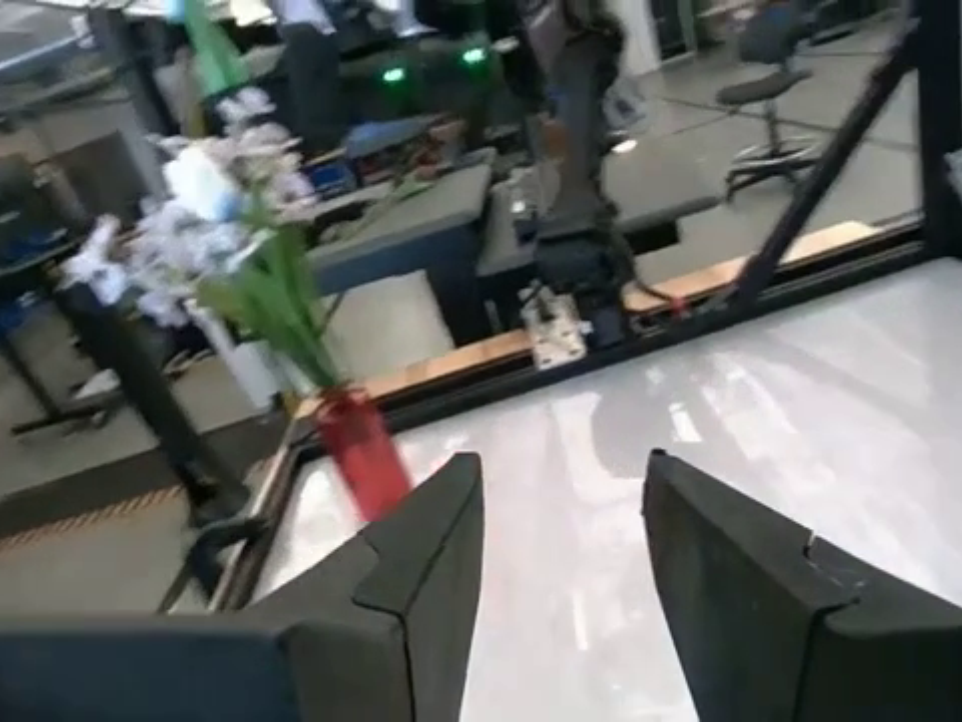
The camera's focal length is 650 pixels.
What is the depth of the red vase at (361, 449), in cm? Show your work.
Actual span ~ 4.8 cm
Edges: (336, 462), (390, 436)
Span in the image = sqrt((390 - 336)**2 + (462 - 436)**2) = 60 px
Depth = focal length * actual span / span in the image = 650 * 4.8 / 60 = 52.0 cm
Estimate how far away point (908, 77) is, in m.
0.595
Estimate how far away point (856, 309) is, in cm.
62.8
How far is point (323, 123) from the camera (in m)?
0.409
